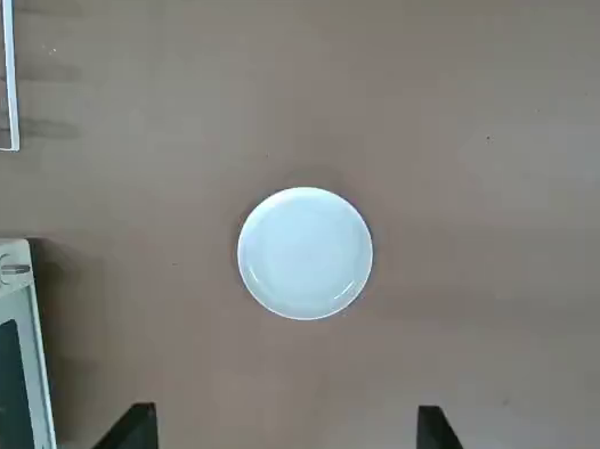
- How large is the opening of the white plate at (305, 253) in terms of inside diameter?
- 6.5 inches
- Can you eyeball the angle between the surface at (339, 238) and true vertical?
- 88°
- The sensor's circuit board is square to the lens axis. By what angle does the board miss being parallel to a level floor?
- 7°
